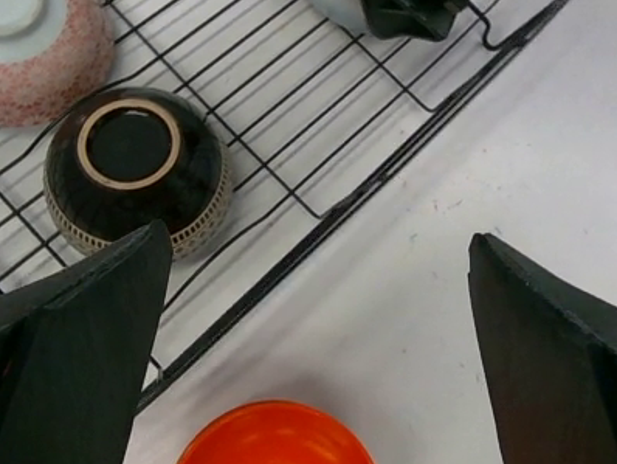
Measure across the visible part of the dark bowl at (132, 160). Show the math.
True span ≈ 10.1 cm
Edges: (45, 169), (228, 172)
Span in the image = √((228 − 45)² + (172 − 169)²) = 183 px
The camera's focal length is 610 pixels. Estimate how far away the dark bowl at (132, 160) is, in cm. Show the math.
Distance = focal length × true span / span in the image = 610 × 10.1 / 183 = 33.7 cm
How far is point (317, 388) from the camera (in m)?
0.396
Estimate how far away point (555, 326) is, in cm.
8.9
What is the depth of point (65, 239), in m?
0.377
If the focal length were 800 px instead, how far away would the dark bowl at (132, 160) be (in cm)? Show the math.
Distance = focal length × true span / span in the image = 800 × 10.1 / 183 = 44.2 cm
